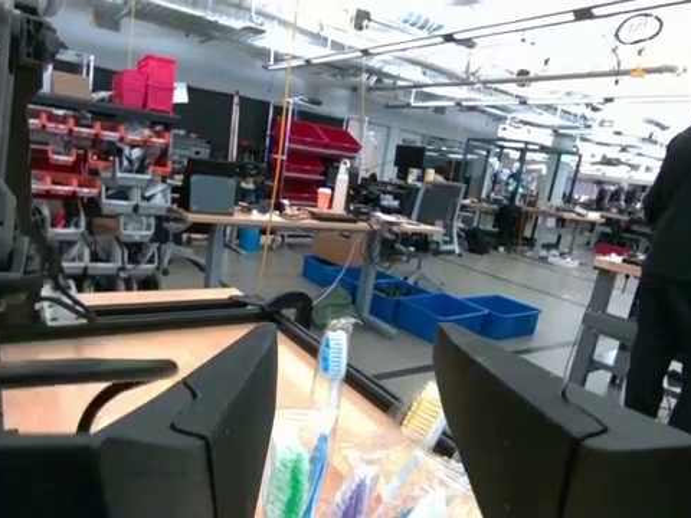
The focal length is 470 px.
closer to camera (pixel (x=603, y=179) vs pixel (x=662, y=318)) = Pixel (x=662, y=318)
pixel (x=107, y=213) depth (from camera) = 2.0 m
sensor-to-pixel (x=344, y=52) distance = 5.2 m
